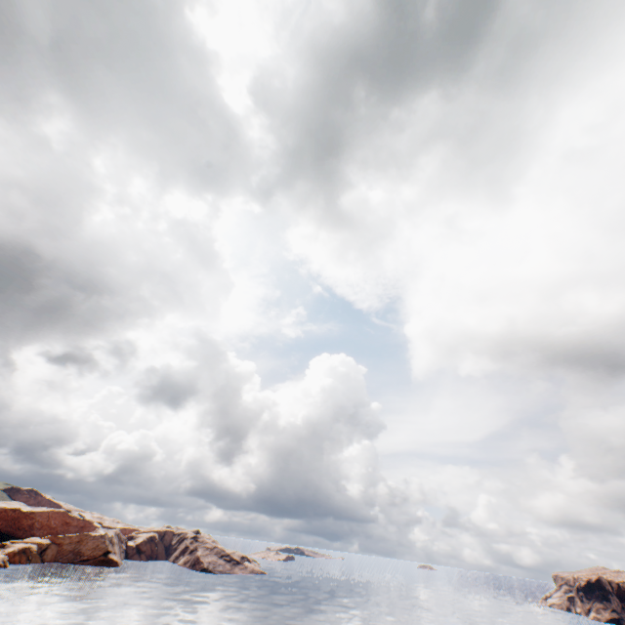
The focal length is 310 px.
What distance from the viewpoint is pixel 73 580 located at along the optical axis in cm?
6981

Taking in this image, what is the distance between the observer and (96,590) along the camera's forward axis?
64.2 m

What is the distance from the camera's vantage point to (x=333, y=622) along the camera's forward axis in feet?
206

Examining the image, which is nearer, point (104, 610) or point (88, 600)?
point (104, 610)

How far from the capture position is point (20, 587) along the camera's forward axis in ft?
195

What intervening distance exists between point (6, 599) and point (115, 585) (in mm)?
24255

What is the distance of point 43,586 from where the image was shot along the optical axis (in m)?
62.0

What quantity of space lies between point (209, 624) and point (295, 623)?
1686 centimetres

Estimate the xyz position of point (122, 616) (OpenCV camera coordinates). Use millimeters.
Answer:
(-30600, 49006, 50344)

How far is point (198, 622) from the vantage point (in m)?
52.3

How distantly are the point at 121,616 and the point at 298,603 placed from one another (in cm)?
4364

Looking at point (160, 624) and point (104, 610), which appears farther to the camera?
point (104, 610)

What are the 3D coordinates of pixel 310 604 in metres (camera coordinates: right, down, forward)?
(-0.59, 70.90, 75.75)

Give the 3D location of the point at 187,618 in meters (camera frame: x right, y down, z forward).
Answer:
(-21.48, 52.41, 53.50)

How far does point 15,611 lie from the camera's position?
46.4 metres

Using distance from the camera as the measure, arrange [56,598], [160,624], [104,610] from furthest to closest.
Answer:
[56,598], [104,610], [160,624]

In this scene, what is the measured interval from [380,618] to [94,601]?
5952 centimetres

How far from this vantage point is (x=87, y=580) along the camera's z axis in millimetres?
71500

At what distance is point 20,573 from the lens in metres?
70.0

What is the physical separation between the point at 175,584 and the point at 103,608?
32.4 m

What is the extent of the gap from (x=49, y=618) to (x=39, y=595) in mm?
15963

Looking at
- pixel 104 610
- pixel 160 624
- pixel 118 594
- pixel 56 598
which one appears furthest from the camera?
pixel 118 594

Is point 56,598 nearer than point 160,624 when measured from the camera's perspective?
No
